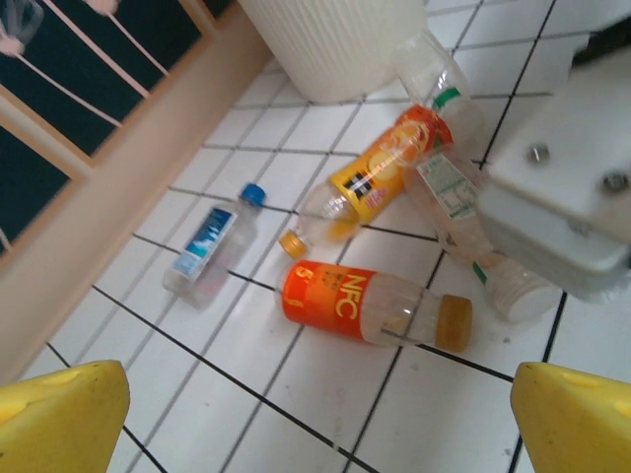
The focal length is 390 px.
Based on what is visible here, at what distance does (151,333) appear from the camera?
47.9cm

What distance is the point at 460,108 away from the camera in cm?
39.1

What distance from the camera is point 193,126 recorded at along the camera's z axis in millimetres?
733

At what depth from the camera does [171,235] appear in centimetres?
58.7

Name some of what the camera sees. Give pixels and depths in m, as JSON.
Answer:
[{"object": "orange NFC bottle", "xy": [370, 305], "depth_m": 0.295}]

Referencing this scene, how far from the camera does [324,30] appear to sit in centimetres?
48.1

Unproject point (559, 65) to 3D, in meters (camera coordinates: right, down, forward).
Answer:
(0.267, -0.188, 0.419)

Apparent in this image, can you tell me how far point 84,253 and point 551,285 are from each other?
2.118 feet

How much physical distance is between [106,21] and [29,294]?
43.2 centimetres

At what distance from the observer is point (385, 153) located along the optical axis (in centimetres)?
38.1

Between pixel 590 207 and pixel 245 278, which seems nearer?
pixel 590 207

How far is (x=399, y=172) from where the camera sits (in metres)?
0.381

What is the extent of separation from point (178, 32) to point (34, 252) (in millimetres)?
438

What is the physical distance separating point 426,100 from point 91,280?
56.3cm

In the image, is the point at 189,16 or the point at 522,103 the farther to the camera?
the point at 189,16

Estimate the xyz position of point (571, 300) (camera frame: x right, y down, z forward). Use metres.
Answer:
(0.189, 0.045, 0.283)

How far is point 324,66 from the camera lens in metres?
0.526

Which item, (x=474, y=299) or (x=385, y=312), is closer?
(x=385, y=312)
